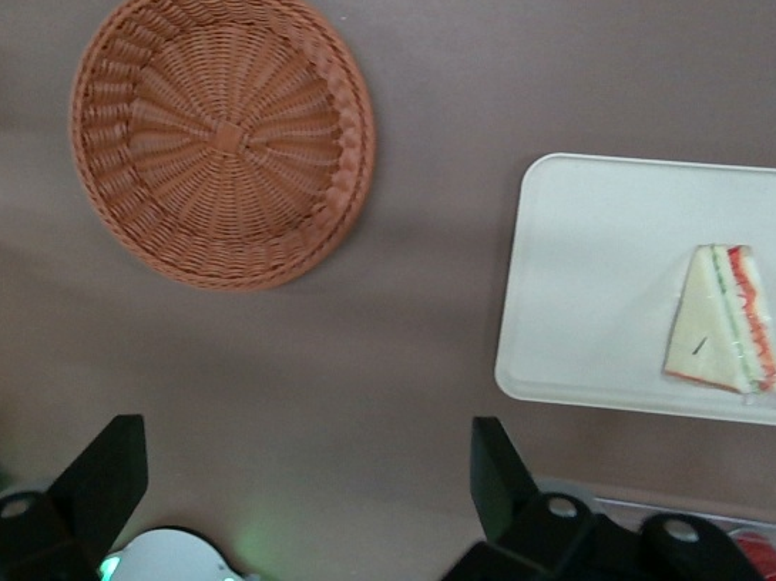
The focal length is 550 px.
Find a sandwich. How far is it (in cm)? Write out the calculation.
Pixel: (729, 319)
Endpoints: (720, 387), (750, 250)
Size in the image = sqrt((750 - 720)**2 + (387 - 250)**2) = 140 px
Real size ~ 14.8 cm
Depth = focal length * real size / size in the image = 550 * 14.8 / 140 = 58.1 cm
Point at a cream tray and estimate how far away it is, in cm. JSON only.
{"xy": [591, 268], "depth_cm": 56.1}
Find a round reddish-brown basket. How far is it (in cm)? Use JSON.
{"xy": [221, 131], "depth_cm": 55.0}
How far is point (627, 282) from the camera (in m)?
0.561
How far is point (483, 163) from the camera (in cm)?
54.6
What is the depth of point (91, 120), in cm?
53.0
